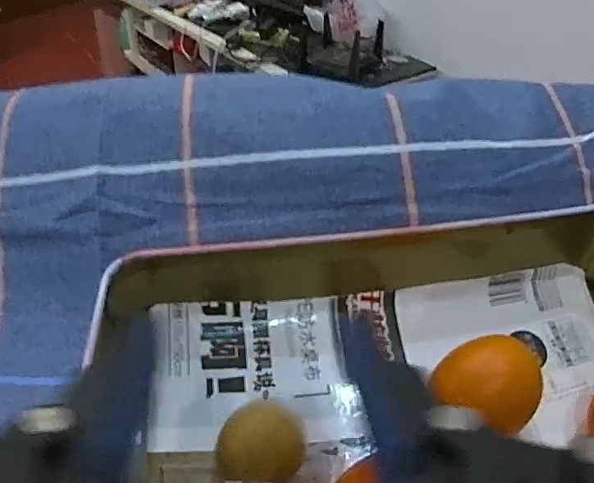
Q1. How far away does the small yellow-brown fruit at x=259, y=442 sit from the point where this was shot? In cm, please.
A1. 13.0 cm.

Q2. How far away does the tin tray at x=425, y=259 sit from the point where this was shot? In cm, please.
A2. 18.3 cm.

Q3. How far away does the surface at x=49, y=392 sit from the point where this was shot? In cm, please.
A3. 16.7 cm.

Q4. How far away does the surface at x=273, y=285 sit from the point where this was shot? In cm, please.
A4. 18.0 cm.

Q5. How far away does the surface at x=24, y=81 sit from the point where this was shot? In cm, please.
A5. 239.3 cm.

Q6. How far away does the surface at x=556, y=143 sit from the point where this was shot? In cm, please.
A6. 20.9 cm.

